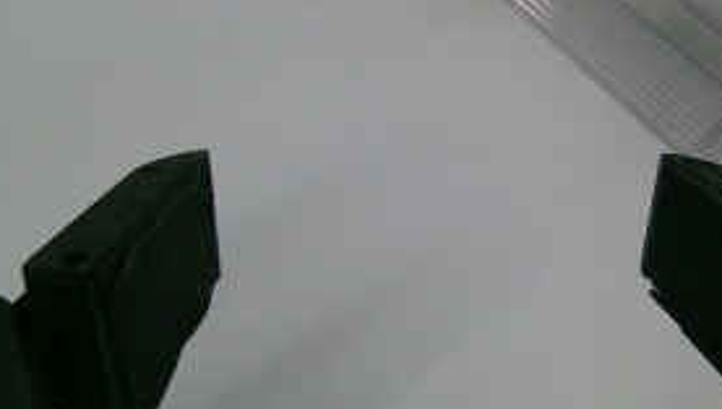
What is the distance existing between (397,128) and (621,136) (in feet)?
0.46

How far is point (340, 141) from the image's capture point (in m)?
0.28

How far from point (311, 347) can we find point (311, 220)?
0.187 feet

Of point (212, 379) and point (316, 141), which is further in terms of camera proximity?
point (316, 141)

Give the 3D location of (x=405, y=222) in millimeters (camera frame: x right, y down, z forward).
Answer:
(21, 8, 262)

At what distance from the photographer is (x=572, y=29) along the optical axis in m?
0.37

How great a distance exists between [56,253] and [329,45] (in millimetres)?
260

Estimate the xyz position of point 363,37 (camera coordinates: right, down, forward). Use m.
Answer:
(0.002, -0.096, 0.322)

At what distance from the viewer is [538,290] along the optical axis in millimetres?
257

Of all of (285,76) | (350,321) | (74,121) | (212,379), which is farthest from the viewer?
(285,76)

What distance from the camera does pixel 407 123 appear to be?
0.966ft

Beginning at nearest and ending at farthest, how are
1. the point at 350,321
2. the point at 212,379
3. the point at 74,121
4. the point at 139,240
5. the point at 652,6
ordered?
the point at 139,240 < the point at 212,379 < the point at 350,321 < the point at 74,121 < the point at 652,6

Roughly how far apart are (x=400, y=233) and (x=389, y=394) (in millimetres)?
72

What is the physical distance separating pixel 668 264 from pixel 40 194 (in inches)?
8.93

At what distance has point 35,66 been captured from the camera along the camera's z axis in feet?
0.86

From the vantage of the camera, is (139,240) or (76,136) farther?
(76,136)

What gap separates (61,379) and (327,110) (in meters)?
0.23

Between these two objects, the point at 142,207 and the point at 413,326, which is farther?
the point at 413,326

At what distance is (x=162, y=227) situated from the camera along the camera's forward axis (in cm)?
8.1

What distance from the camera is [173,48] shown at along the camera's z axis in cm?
28.7

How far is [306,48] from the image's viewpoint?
12.10 inches

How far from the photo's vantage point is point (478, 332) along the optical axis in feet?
0.79

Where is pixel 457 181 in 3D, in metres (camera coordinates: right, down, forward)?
(0.049, -0.012, 0.281)
